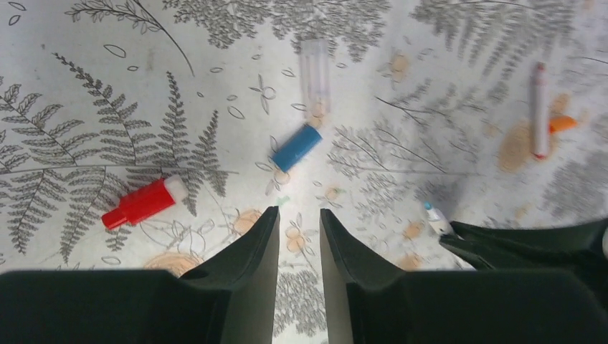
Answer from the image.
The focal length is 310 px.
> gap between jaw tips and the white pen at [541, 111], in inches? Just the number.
9.2
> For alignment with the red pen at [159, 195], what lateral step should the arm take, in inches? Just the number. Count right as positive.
-2.8
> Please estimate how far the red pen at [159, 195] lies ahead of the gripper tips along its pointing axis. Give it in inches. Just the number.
0.4
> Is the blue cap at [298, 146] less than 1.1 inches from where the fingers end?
no
